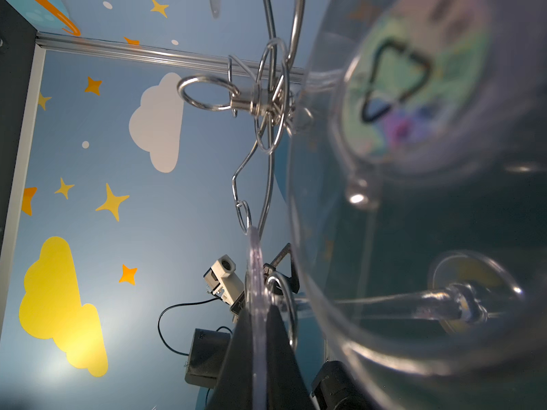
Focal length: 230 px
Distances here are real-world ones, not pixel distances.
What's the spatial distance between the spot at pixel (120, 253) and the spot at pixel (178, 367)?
36.3 cm
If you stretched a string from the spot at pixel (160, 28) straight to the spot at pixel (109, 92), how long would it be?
25.2 cm
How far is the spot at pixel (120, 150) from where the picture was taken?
67.1 cm
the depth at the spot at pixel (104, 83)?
66.2 cm
